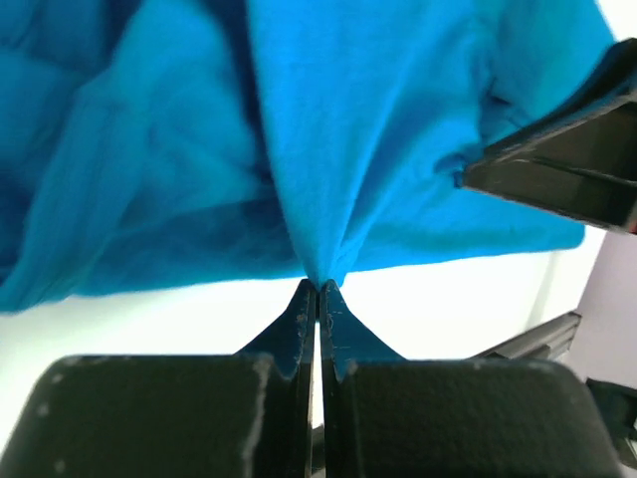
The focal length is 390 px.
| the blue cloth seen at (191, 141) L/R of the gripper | Left |
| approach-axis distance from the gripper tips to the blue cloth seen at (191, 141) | 1.5cm |
